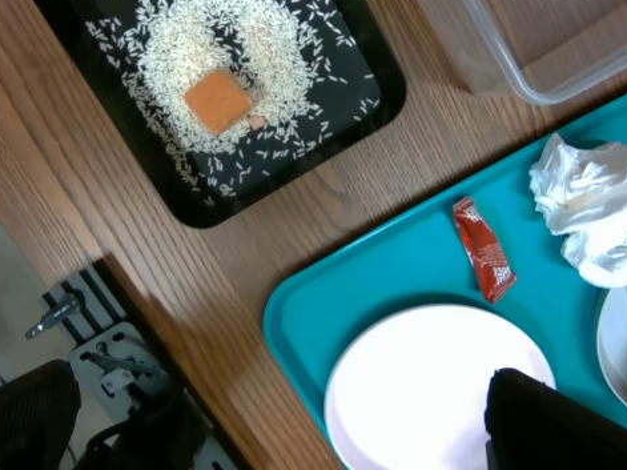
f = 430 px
[request] In a swap of the red candy wrapper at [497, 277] and the orange cube at [218, 99], is the red candy wrapper's trip across the image toward the right or left?
[reply] left
[request] For a narrow frame that holds only half the photo, left or right, which half should go in so the orange cube at [218, 99] is excluded?
[reply] right
[request] Pulling the red candy wrapper toward the side edge of the photo it's closest to: right or left?
[reply] right
